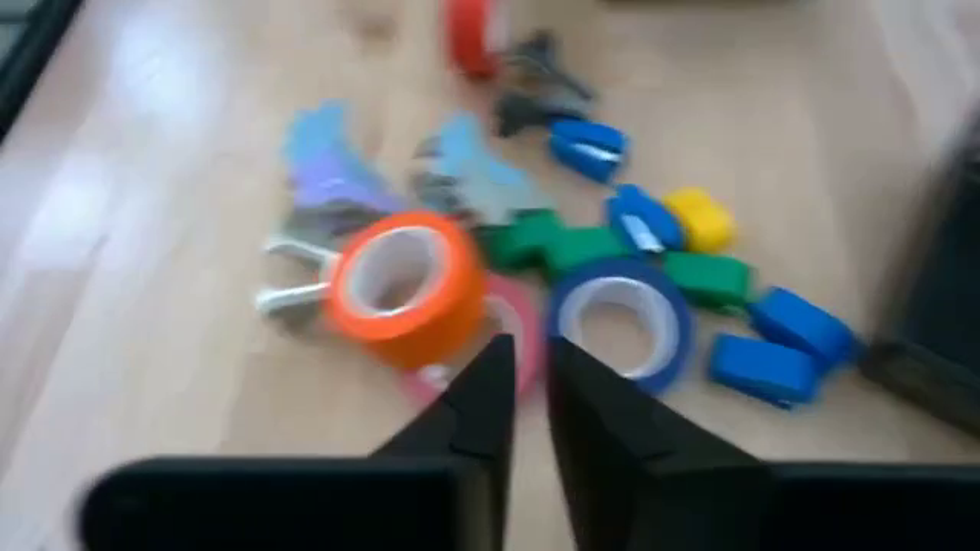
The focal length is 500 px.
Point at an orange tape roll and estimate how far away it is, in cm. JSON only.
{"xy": [414, 247], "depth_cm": 20.4}
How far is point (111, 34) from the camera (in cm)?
33.1
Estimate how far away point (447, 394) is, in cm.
7.5
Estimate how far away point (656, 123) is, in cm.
27.1
